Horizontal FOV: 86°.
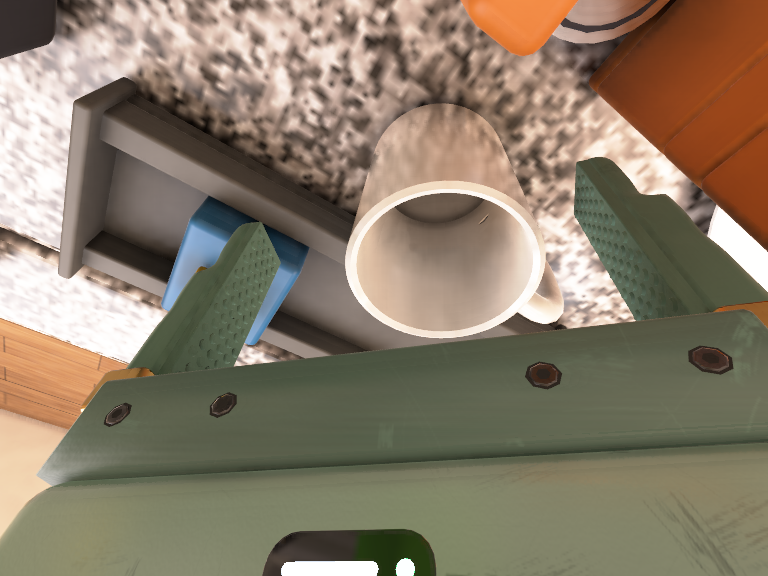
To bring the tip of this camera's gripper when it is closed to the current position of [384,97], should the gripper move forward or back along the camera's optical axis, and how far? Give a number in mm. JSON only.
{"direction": "forward", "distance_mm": 41}

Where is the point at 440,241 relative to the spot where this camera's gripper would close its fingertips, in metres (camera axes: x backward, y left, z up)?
(-0.063, -0.019, -0.002)

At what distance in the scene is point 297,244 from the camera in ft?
0.698

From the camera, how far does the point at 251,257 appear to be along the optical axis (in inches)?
5.65

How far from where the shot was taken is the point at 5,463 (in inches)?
82.10

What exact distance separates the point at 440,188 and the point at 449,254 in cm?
8.1

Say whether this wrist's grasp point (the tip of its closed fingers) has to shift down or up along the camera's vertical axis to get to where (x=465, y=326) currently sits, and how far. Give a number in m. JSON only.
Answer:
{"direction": "down", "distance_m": 0.041}

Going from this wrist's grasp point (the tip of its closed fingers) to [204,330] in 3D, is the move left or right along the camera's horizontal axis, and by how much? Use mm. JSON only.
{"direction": "left", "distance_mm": 59}

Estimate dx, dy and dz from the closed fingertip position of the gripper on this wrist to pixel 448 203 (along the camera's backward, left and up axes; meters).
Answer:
(-0.067, -0.024, 0.019)

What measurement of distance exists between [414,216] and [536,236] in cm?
9.9

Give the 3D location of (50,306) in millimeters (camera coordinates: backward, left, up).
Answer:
(-302, 244, -14)

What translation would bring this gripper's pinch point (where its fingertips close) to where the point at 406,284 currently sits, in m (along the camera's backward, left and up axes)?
(-0.034, 0.000, -0.024)

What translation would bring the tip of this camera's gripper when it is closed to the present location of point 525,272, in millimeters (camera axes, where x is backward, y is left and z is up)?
(-1, -42, -20)

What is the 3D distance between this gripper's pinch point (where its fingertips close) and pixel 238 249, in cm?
6.2

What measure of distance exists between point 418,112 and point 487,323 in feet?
0.318

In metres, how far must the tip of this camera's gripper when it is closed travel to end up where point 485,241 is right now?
0.058

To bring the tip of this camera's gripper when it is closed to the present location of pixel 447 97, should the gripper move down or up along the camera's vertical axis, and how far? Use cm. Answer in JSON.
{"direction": "up", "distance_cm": 6.2}

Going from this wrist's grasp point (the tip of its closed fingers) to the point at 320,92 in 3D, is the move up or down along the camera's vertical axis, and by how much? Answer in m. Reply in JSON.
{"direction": "up", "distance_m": 0.065}

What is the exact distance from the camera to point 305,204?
8.38 inches

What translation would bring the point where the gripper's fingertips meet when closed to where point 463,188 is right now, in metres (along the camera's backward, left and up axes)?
(0.026, -0.014, 0.004)
